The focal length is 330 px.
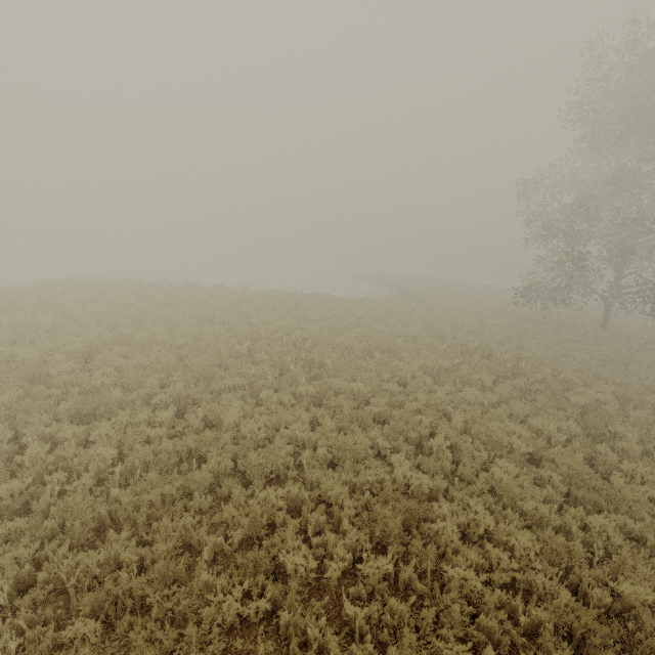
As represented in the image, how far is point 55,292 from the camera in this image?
54.9 ft

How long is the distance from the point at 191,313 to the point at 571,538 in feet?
52.7

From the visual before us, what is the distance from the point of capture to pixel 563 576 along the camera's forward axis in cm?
555

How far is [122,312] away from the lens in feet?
51.3

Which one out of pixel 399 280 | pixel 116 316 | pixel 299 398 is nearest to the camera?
pixel 299 398

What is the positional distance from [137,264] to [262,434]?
31.6m

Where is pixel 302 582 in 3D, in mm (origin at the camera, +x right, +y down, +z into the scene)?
(-382, 3892, 4992)

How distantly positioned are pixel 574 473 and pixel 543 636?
4434 millimetres

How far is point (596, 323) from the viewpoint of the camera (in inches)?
989

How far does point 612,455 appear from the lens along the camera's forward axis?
8.19 m

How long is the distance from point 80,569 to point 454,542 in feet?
18.8

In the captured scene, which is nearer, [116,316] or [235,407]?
[235,407]

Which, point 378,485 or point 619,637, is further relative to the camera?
point 378,485

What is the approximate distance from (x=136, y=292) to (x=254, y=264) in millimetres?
22922

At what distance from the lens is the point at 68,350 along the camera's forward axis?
1065 centimetres

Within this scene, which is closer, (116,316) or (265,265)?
(116,316)

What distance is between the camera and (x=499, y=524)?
6023mm

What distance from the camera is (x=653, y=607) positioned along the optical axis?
5238 mm

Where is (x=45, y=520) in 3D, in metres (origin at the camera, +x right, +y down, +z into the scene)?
(-4.52, 3.09, 5.25)

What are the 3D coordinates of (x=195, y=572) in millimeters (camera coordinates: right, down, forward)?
(-1980, 3690, 4930)

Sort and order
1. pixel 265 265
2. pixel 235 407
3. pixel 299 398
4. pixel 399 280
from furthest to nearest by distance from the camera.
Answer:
pixel 265 265 > pixel 399 280 > pixel 299 398 > pixel 235 407

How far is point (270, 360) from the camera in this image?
12.2m
